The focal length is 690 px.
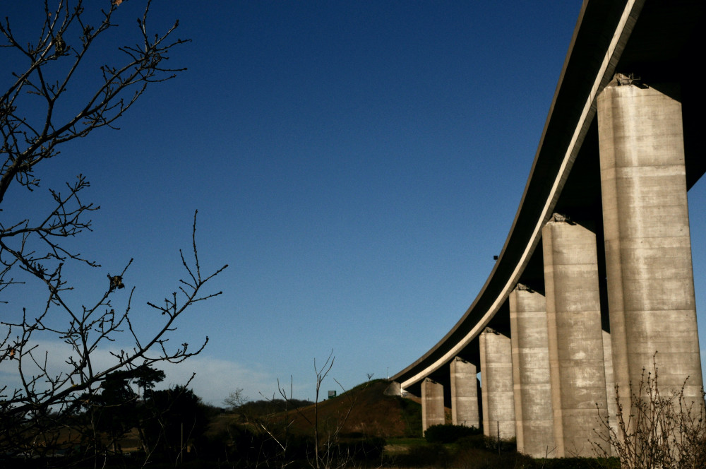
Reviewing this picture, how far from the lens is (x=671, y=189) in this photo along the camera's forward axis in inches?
769

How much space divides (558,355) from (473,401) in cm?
4049

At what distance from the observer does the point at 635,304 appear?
1922 centimetres

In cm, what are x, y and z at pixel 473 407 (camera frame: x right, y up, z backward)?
(1187, -1702, -6825)

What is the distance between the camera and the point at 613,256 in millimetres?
19953

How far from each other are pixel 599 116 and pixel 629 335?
6.67 metres

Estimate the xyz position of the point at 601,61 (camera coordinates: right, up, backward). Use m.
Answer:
(7.66, 5.35, -21.38)

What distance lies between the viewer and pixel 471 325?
202ft

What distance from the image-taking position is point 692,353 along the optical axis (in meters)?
18.7

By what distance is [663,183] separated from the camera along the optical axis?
64.5ft

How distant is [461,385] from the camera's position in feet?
230

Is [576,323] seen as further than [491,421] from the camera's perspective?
No

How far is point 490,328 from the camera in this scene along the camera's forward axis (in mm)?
55719

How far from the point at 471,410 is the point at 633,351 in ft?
167

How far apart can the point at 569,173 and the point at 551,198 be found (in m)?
3.62

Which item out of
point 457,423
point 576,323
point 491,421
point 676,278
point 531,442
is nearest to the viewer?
point 676,278

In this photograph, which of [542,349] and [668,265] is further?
[542,349]

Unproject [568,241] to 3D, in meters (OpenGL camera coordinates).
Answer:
(9.77, -0.30, -31.34)

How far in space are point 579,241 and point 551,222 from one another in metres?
1.52

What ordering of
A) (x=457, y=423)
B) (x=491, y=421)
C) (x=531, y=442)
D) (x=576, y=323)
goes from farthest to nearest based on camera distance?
(x=457, y=423)
(x=491, y=421)
(x=531, y=442)
(x=576, y=323)

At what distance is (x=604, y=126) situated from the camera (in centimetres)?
2059

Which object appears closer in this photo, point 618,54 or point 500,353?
point 618,54

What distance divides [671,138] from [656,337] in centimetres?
566
